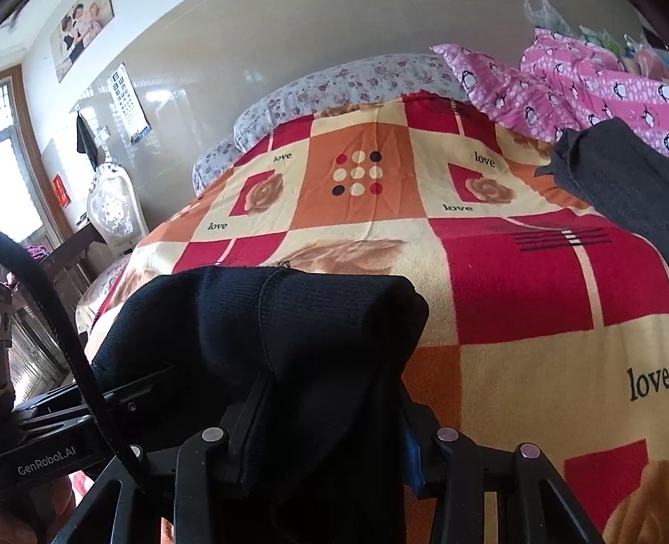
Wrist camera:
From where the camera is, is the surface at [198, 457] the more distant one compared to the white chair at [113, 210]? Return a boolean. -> false
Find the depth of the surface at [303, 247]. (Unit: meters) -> That's 0.457 m.
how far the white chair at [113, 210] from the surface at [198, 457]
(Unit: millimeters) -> approx 1726 mm
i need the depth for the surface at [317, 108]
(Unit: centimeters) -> 79.3 cm or so.
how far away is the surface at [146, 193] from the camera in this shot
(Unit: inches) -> I'd say 53.3 in.
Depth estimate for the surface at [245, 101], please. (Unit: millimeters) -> Roughly 1043 mm from the viewpoint.
